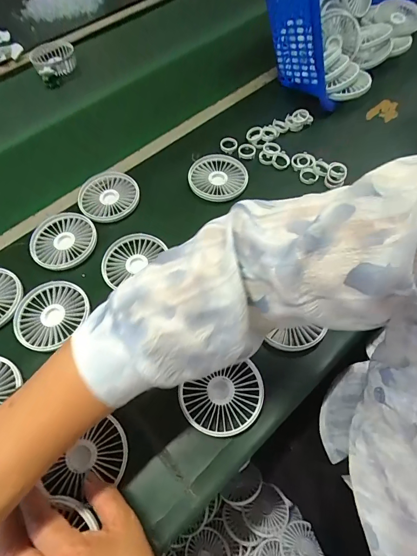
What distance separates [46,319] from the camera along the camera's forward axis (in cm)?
40.3

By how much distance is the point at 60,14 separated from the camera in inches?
27.21

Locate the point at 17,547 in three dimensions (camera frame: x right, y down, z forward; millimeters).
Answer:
(-150, 212, 262)

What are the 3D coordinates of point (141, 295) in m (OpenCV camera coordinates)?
(-0.045, 0.011, 0.225)

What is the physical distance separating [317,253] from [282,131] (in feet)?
1.38

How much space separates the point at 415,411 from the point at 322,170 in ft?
1.19

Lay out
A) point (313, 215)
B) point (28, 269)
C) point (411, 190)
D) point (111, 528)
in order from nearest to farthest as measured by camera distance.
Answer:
point (411, 190) < point (313, 215) < point (111, 528) < point (28, 269)

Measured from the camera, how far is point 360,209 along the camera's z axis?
19.1cm

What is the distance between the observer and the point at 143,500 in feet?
1.05

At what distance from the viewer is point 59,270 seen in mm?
438

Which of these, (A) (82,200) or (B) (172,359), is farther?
(A) (82,200)

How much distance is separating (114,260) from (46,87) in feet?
1.37

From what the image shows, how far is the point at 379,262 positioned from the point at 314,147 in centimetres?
52.0

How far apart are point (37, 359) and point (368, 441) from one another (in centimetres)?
34.9

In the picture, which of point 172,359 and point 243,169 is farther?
point 243,169

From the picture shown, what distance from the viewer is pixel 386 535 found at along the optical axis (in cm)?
24.4

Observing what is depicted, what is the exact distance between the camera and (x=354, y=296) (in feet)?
0.65

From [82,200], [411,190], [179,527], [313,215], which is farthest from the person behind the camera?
[82,200]

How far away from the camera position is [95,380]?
0.728ft

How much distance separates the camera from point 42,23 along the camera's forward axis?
2.319ft

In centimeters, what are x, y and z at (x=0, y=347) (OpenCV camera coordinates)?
(-24.1, 8.1, 38.8)

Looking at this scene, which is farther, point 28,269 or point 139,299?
point 28,269

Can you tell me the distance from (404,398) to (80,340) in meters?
0.26
